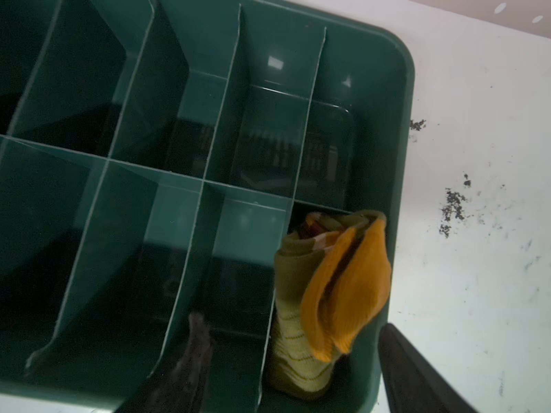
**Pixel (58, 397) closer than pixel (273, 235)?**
yes

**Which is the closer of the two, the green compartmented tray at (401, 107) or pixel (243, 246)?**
the green compartmented tray at (401, 107)

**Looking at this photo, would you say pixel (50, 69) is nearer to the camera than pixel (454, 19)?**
yes

